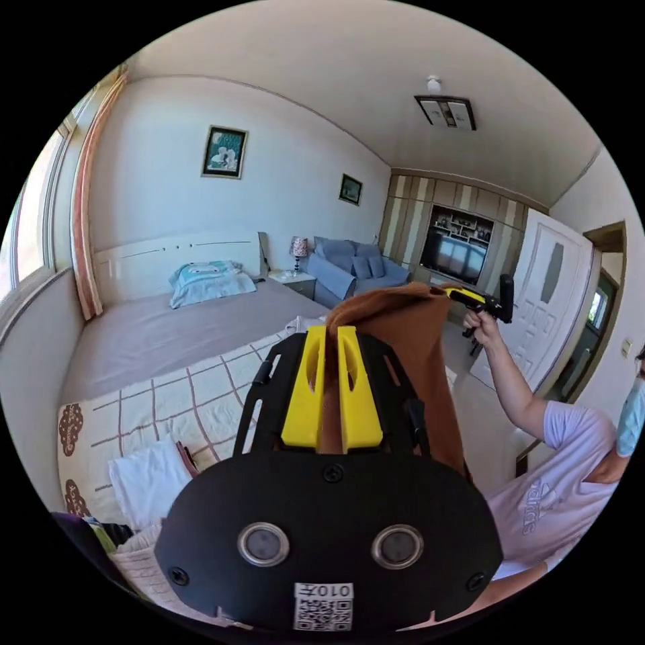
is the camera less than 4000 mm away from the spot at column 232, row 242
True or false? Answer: True
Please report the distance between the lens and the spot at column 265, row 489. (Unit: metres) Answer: 0.041
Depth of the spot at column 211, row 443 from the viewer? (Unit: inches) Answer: 21.0
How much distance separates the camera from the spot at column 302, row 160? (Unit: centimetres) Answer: 203.0
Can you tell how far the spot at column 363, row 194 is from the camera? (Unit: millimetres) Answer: 3153
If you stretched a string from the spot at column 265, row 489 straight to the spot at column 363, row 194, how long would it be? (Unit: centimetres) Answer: 422.5
